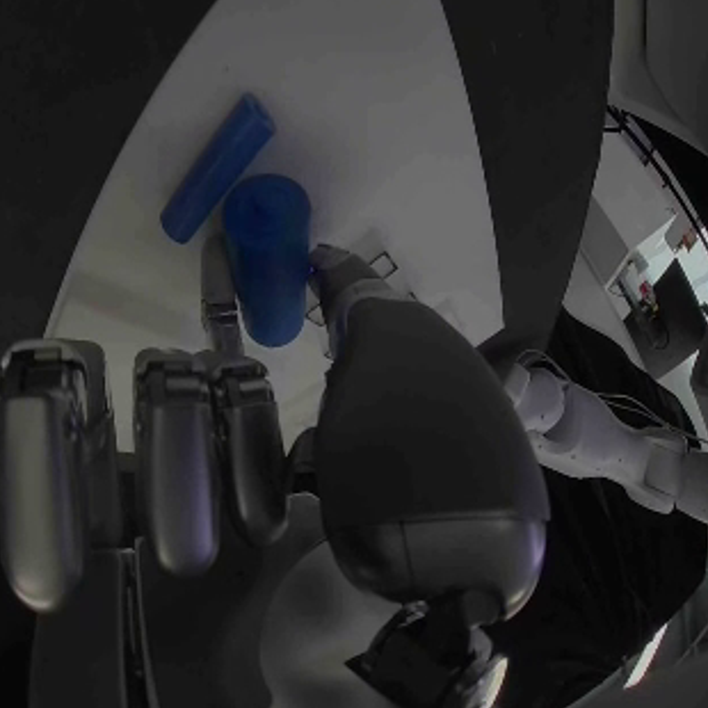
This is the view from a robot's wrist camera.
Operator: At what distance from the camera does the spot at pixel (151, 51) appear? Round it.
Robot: Its depth is about 2 in.
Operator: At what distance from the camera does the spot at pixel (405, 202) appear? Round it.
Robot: Its depth is about 6 in.
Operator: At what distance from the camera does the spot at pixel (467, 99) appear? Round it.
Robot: Its depth is about 5 in.
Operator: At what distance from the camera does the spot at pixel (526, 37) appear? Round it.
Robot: Its depth is about 4 in.
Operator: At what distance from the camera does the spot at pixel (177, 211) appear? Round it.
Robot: Its depth is about 4 in.
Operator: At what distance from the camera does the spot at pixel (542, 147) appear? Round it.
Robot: Its depth is about 6 in.
